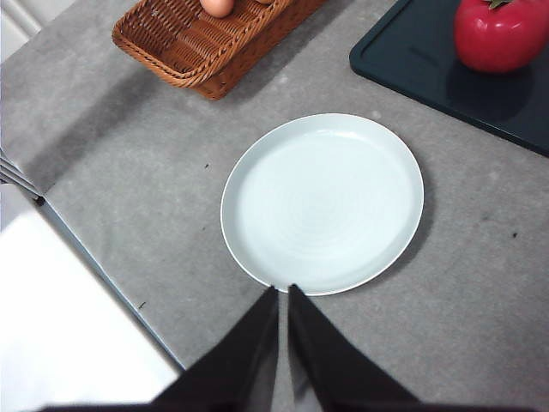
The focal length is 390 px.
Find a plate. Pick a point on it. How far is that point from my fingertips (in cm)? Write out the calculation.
Where the fingertips would meet: at (284, 297), depth ≈ 12.3 cm
Plate: at (322, 197), depth ≈ 36.3 cm
Ahead = object depth - fingertip depth = 36.3 - 12.3 = 24.0 cm
Right of the fingertips ≈ 3.8 cm
Down from the fingertips ≈ -3.6 cm
Distance = sqrt(ahead^2 + right^2 + down^2) = sqrt(24.0^2 + 3.8^2 + (-3.6)^2) = 24.6 cm
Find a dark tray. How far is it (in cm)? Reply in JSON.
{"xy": [407, 53], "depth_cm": 41.5}
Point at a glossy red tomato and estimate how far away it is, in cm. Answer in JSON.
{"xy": [498, 39], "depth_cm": 32.6}
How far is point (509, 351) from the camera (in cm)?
27.0
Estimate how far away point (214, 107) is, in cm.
46.6
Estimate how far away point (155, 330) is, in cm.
35.4
